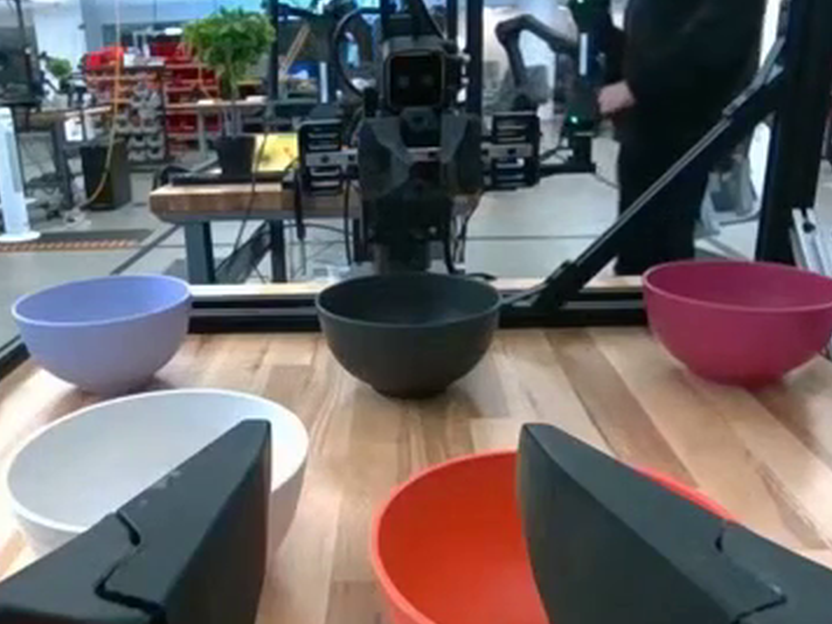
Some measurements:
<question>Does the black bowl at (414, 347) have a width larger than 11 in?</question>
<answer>no</answer>
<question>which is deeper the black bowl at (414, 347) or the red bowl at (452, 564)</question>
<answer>The black bowl is further.</answer>
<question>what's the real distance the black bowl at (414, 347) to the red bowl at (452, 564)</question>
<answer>roughly 22.2 cm</answer>
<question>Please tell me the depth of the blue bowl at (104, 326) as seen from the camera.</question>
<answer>Looks like 59.2 cm.</answer>
